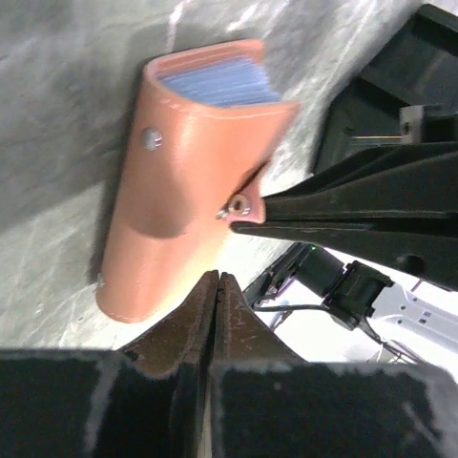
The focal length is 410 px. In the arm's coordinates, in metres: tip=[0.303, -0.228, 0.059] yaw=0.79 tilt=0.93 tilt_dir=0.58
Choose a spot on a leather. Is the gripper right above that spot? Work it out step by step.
Leather: pixel (182, 178)
Spot straight below the gripper: (169, 242)
Offset right in the picture ≈ 0.013 m
Offset up in the picture ≈ 0.025 m
Picture right, in the arm's axes = (cos(yaw), sin(yaw)) = (cos(0.79), sin(0.79)) = (0.704, 0.710)
Picture up, in the arm's axes = (-sin(yaw), cos(yaw)) = (-0.710, 0.704)
Move = offset right · picture right + offset up · picture up = 0.013 · (0.704, 0.710) + 0.025 · (-0.710, 0.704) = (-0.009, 0.027) m
Goal = tip + move = (0.303, -0.228) + (-0.009, 0.027) = (0.294, -0.201) m
Distance to move = √((-0.009)² + 0.027²) = 0.028 m
Lined up (within 0.02 m)? 0.028 ≥ 0.02, so no
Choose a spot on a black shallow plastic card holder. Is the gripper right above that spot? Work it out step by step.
Black shallow plastic card holder: pixel (435, 61)
Spot straight below the gripper: (169, 242)
Offset right in the picture ≈ 0.271 m
Offset up in the picture ≈ -0.075 m (as if seen from straight overhead; perspective puts the point's pixel above the landing spot)
Picture right, in the arm's axes = (cos(yaw), sin(yaw)) = (cos(0.79), sin(0.79)) = (0.704, 0.710)
Picture up, in the arm's axes = (-sin(yaw), cos(yaw)) = (-0.710, 0.704)
Move = offset right · picture right + offset up · picture up = 0.271 · (0.704, 0.710) + (-0.075) · (-0.710, 0.704) = (0.244, 0.140) m
Goal = tip + move = (0.303, -0.228) + (0.244, 0.140) = (0.547, -0.088) m
Distance to move = √(0.244² + 0.140²) = 0.281 m
Lined up (within 0.02 m)? 0.281 ≥ 0.02, so no
